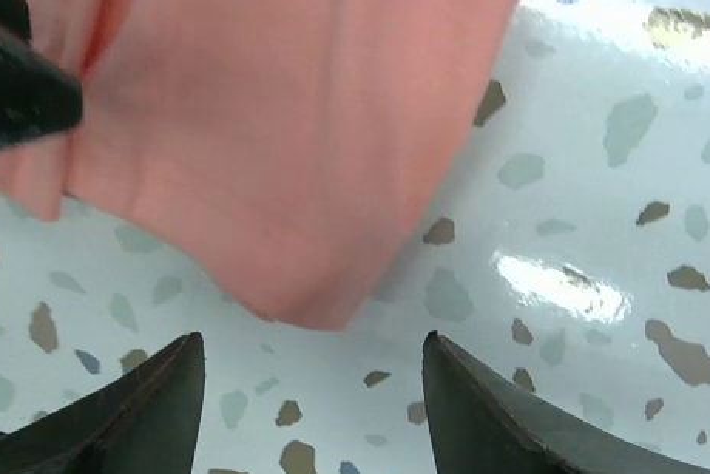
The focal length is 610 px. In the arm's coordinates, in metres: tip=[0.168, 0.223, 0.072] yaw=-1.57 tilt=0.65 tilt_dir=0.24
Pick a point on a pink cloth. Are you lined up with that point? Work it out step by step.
Pink cloth: at (283, 56)
Spot straight below the gripper: (339, 298)
Gap right in the picture ≈ -0.018 m
Gap up in the picture ≈ 0.074 m
Picture right, in the arm's axes = (cos(yaw), sin(yaw)) = (cos(-1.57), sin(-1.57)) = (0.001, -1.000)
Picture up, in the arm's axes = (-sin(yaw), cos(yaw)) = (1.000, 0.001)
Move = gap right × picture right + gap up × picture up = -0.018 × (0.001, -1.000) + 0.074 × (1.000, 0.001) = (0.074, 0.018) m
Target = tip + move = (0.168, 0.223) + (0.074, 0.018) = (0.242, 0.241) m
Distance to move = √(0.074² + 0.018²) = 0.076 m
Lined up (within 0.02 m)? 0.076 ≥ 0.02, so no
